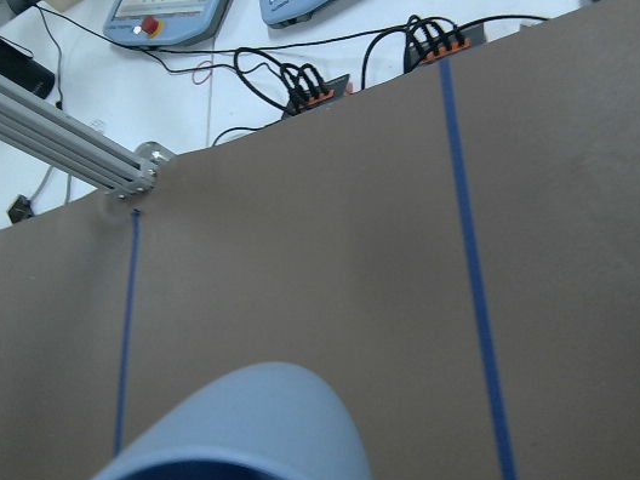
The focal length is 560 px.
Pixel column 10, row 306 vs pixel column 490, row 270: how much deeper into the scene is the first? 39 centimetres.
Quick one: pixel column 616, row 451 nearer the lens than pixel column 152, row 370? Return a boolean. True
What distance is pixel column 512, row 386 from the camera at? 40 centimetres.
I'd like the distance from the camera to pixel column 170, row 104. 89 centimetres.
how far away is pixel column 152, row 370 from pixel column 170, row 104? 45 centimetres.
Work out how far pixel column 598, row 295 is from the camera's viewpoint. 39 centimetres.
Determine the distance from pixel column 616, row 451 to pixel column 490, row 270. 15 centimetres.
